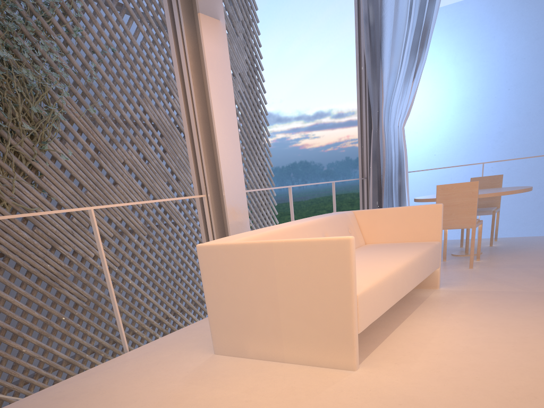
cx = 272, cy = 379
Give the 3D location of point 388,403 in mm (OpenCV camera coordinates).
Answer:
(265, 54, 992)

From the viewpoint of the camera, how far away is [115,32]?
3196 mm

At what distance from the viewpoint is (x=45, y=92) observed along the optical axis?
257 cm

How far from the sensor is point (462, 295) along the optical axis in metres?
1.77

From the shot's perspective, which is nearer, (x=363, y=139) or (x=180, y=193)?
(x=363, y=139)

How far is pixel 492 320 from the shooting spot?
1.45m

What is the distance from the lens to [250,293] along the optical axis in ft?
4.14

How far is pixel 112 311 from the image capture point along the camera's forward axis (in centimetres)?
332

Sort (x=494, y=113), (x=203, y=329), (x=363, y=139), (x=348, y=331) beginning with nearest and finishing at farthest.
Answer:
1. (x=348, y=331)
2. (x=203, y=329)
3. (x=363, y=139)
4. (x=494, y=113)

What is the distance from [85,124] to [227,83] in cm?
178

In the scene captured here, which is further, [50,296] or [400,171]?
[400,171]

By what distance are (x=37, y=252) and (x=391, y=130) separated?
98.4 inches

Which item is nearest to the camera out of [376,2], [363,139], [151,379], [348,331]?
[348,331]

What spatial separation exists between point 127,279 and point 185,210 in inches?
39.5

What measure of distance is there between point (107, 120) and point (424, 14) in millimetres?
2207

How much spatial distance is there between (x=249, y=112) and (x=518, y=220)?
18.9 feet

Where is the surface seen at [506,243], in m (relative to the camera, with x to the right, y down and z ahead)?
(1.50, -0.87, 2.81)

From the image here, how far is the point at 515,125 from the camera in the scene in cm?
755

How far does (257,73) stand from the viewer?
4.94 meters

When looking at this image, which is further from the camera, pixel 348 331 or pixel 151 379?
pixel 151 379

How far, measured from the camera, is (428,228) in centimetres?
183

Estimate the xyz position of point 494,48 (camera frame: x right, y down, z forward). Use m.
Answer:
(3.71, -5.53, 7.30)

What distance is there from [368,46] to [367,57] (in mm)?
56
